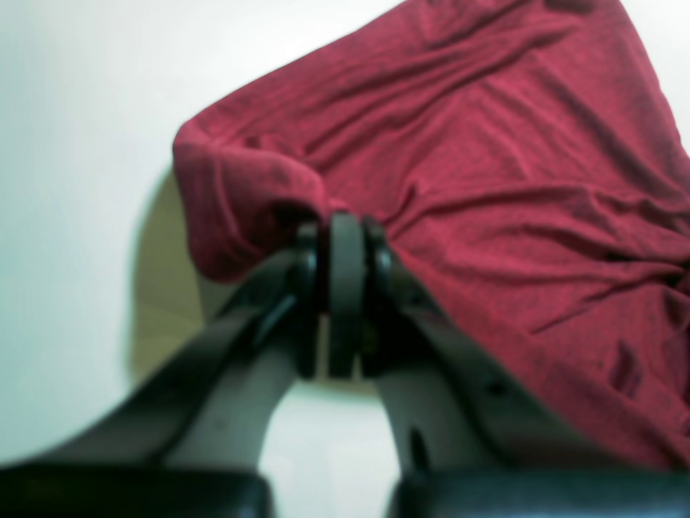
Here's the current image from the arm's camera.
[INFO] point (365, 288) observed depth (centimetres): 10.0
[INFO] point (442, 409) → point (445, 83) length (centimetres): 25.2
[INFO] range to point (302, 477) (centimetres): 22.0
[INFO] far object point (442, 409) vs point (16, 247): point (16, 247)
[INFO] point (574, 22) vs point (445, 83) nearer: point (445, 83)
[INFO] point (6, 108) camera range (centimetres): 20.9
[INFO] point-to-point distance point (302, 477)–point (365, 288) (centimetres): 17.1
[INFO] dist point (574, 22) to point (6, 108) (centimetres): 39.5
